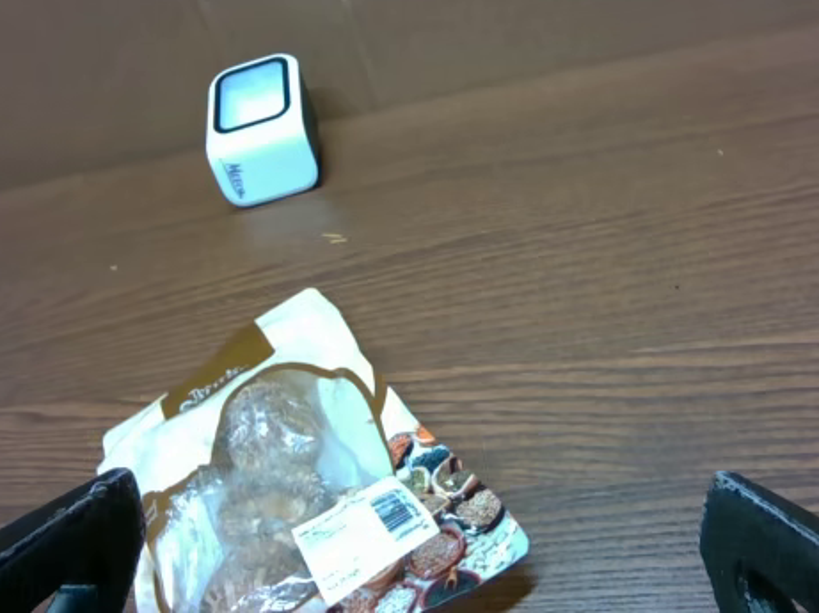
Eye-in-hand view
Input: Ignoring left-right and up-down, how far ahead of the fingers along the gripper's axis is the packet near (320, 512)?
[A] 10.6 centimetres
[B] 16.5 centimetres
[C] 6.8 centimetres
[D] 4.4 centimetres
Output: [A]
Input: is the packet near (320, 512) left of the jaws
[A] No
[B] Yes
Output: [B]
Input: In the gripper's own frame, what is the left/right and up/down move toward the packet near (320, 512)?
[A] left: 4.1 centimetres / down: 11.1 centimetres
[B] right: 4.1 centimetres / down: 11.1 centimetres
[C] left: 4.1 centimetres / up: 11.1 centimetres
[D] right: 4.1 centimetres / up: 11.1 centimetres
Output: [A]
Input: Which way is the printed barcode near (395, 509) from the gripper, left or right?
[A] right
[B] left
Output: [B]
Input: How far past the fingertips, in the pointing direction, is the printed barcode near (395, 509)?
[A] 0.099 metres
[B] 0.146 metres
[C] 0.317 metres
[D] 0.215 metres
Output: [A]
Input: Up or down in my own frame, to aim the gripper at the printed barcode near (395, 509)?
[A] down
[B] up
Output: [A]
